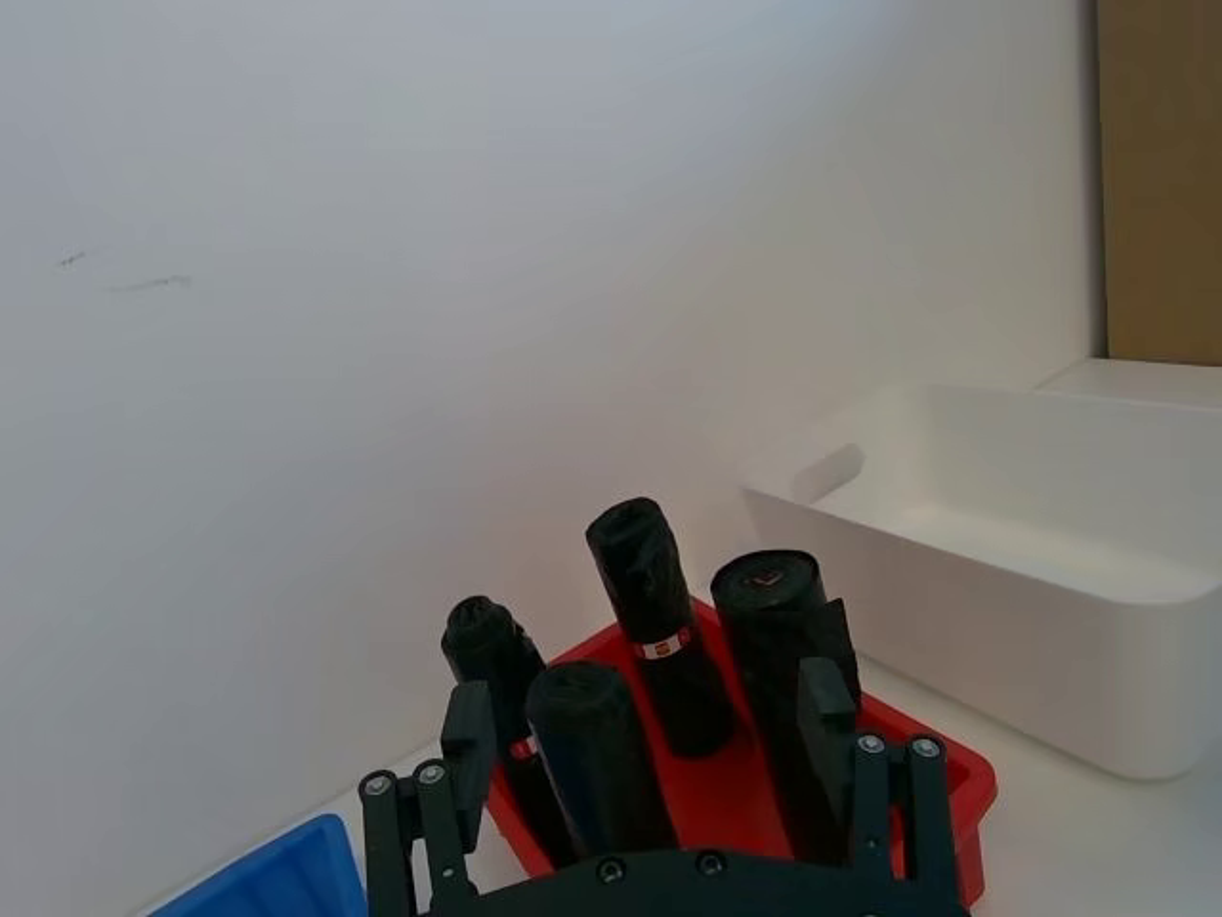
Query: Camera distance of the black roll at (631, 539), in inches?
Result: Depth: 15 inches.
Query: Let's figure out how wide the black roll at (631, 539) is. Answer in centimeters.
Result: roughly 4 centimeters
